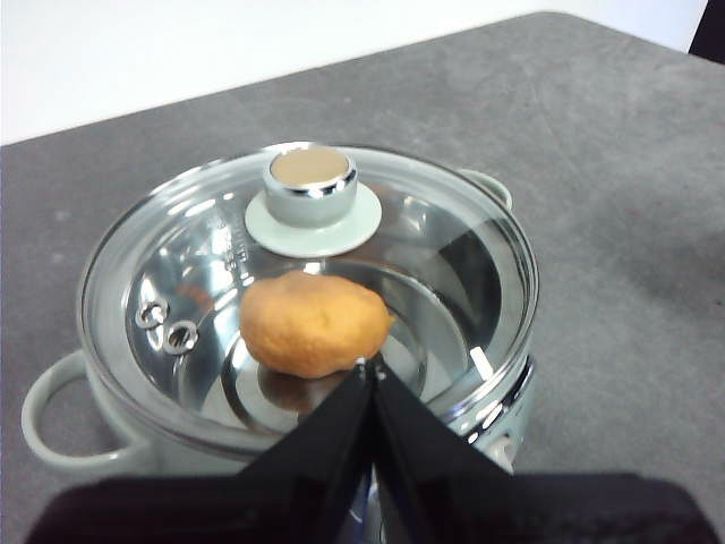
[request] The potato @ (314,324) and the spot at (615,351): which is further from the camera?
[reply] spot at (615,351)
[request] how far between the spot at (513,40) and the potato @ (314,324)
(Unit: millimetres) Just the number.
[reply] 829
[request] I'd like to know the distance between the spot at (375,52) and the spot at (707,414). (Unit: millimetres) Just the number.
[reply] 720
